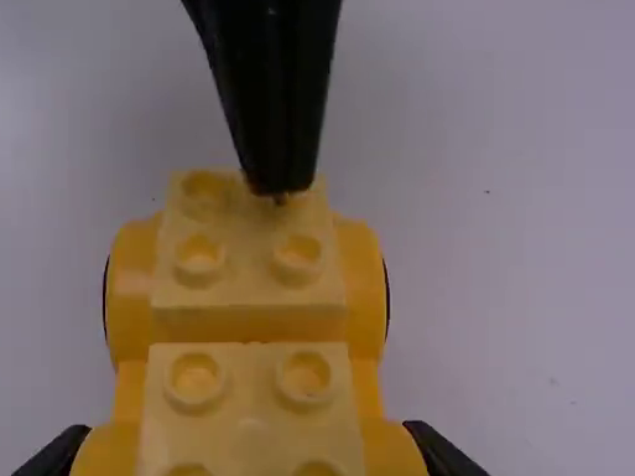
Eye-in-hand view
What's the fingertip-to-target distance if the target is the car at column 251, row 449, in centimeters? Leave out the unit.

2.9

